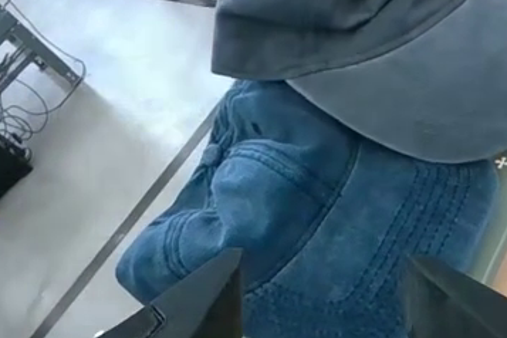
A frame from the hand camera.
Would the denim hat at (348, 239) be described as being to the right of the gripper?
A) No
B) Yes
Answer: B)
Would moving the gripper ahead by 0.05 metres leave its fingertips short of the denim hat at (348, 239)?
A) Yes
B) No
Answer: A)
